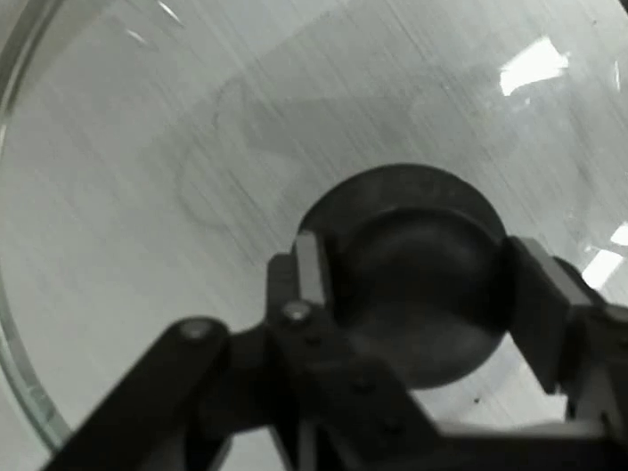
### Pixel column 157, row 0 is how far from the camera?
0.266 metres

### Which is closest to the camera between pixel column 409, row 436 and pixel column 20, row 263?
pixel column 409, row 436

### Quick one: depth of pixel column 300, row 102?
0.278 metres

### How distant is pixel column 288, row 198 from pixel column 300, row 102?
0.042 metres

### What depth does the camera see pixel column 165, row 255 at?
0.289 metres

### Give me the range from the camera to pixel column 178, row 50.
0.271 metres

